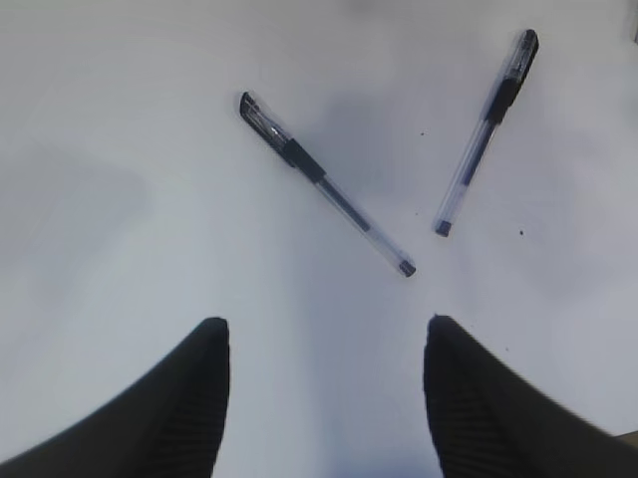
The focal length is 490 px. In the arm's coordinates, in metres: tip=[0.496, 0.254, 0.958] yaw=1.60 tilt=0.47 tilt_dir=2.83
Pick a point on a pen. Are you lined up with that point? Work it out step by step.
Pen: at (253, 114)
Where the gripper would land: (273, 296)
Gap right in the image ≈ -0.014 m
Gap up in the image ≈ 0.110 m
Image right, in the arm's axes = (cos(yaw), sin(yaw)) = (cos(1.60), sin(1.60)) = (-0.029, 1.000)
Image up, in the arm's axes = (-sin(yaw), cos(yaw)) = (-1.000, -0.029)
Move = gap right × image right + gap up × image up = -0.014 × (-0.029, 1.000) + 0.110 × (-1.000, -0.029) = (-0.110, -0.017) m
New position = tip + move = (0.496, 0.254) + (-0.110, -0.017) = (0.386, 0.237) m
Distance to move = √((-0.110)² + (-0.017)²) = 0.111 m
Lined up (within 0.02 m)? 0.111 ≥ 0.02, so no
